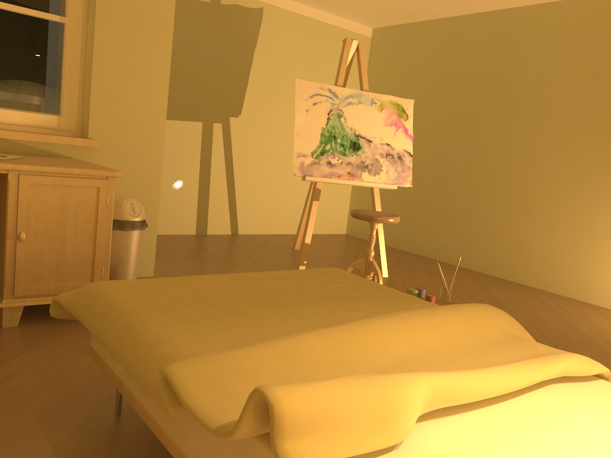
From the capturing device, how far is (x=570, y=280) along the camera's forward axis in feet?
14.2

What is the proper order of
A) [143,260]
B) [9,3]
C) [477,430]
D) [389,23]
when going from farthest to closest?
[389,23]
[143,260]
[9,3]
[477,430]

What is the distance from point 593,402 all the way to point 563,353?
0.15 metres

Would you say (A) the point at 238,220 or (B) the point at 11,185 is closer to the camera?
(B) the point at 11,185

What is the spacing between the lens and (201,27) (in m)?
4.79

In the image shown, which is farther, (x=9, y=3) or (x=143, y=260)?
(x=143, y=260)

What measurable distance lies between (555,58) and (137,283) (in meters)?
4.10

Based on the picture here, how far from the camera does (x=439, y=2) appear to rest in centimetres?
481

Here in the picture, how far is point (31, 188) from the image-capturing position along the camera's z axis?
228cm

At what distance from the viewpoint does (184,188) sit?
4.98 metres

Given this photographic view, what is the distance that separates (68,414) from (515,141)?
4.21 meters

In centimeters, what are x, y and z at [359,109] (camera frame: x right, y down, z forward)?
(42, -93, 412)

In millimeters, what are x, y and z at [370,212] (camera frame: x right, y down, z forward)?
(469, -119, 3835)

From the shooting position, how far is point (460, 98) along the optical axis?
5.14 m

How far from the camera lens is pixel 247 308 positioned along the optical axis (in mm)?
1607

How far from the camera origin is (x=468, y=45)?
5074 millimetres

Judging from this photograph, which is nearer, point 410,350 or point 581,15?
point 410,350

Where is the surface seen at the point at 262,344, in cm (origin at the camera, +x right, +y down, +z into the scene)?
(-10, 26, 117)

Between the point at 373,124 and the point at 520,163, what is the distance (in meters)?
1.46

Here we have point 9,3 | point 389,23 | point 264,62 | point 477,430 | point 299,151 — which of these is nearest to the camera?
point 477,430

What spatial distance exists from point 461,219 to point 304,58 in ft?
7.61

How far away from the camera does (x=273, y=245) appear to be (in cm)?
504

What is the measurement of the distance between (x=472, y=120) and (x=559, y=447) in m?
4.37
